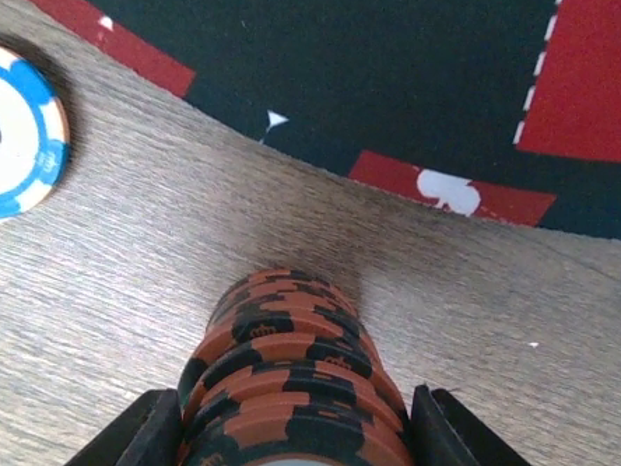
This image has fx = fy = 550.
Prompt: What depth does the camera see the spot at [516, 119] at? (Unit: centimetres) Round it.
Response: Its depth is about 12 cm.

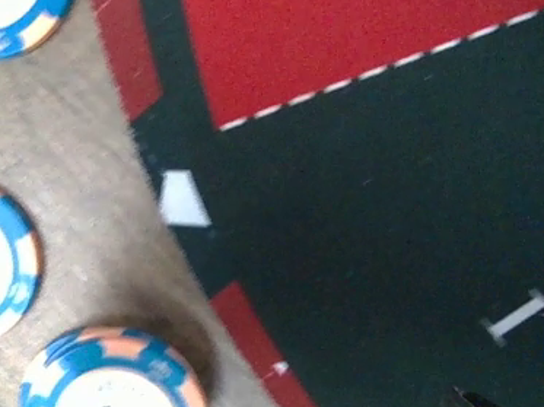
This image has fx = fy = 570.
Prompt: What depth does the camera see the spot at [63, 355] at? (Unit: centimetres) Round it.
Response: Its depth is about 12 cm.

